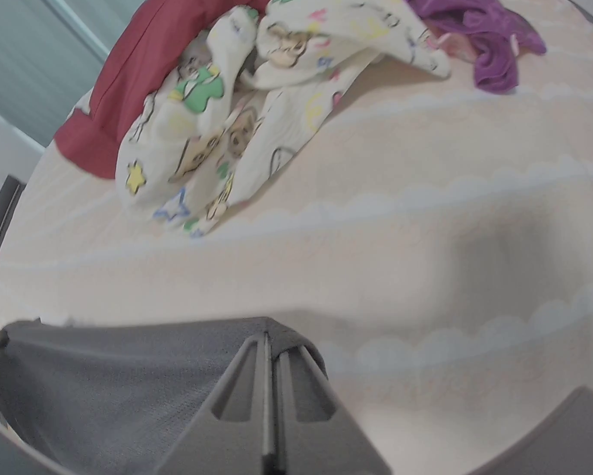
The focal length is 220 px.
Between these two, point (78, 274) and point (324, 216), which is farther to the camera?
point (78, 274)

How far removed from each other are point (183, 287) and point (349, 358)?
0.111 m

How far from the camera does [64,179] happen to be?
12.93 inches

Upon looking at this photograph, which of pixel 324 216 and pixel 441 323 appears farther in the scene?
pixel 324 216

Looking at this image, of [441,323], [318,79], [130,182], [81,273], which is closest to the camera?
[441,323]

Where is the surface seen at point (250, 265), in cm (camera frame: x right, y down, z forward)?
(-2.7, 1.7, 13.1)

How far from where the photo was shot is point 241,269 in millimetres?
132

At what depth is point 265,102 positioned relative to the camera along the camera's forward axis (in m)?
0.155

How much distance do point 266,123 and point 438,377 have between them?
0.174 m

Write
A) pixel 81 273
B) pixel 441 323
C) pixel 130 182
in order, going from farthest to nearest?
pixel 81 273 → pixel 130 182 → pixel 441 323

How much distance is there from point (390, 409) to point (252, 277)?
0.099m

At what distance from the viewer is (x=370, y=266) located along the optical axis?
11.3 centimetres

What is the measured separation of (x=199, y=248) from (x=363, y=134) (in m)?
0.137

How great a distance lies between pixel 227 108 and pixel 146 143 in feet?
0.202

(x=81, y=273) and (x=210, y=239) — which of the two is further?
(x=81, y=273)

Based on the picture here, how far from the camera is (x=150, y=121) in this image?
0.424 ft

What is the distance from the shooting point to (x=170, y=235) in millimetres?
158

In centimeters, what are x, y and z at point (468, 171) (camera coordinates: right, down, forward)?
(10.3, -3.6, 11.3)

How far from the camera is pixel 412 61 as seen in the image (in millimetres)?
121

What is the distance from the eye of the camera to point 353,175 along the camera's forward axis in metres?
0.133

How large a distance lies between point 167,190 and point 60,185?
0.504 metres

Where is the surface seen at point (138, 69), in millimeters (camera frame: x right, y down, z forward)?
(-132, -144, 130)

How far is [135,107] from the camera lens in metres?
0.139
